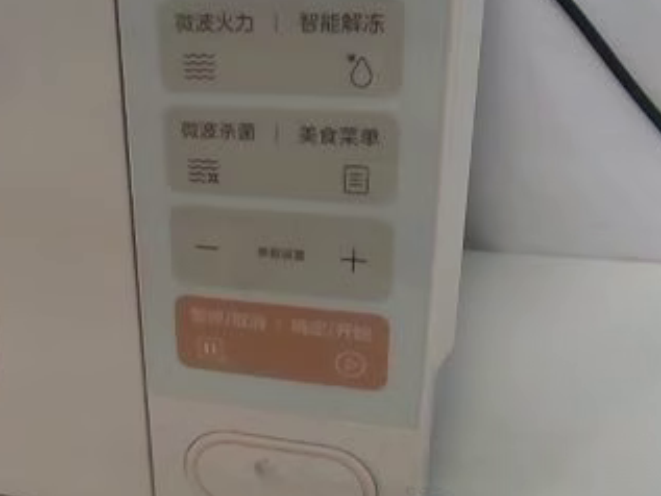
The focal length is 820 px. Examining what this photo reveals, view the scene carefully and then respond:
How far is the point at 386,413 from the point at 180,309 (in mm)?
64

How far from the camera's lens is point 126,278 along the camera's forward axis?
229 millimetres

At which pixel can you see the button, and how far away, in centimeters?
(282,482), 24.7 centimeters

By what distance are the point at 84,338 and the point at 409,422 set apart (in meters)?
0.098

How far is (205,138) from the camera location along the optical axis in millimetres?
208

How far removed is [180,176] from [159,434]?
8.5cm

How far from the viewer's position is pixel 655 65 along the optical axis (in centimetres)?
47.8

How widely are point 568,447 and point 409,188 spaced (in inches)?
7.26

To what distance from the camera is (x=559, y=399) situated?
377 millimetres

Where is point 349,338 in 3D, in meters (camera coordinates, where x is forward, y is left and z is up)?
(0.224, -0.004, -0.024)

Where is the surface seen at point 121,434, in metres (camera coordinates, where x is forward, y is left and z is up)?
(0.252, 0.066, -0.059)

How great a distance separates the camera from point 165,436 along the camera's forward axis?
24.8 cm

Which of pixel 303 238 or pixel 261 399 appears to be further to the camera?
pixel 261 399

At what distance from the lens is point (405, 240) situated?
21.1 centimetres

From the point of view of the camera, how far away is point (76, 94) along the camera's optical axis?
0.211m

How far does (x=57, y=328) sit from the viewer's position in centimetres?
24.1

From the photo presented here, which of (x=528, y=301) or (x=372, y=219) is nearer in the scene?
(x=372, y=219)

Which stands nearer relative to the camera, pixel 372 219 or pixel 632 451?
pixel 372 219
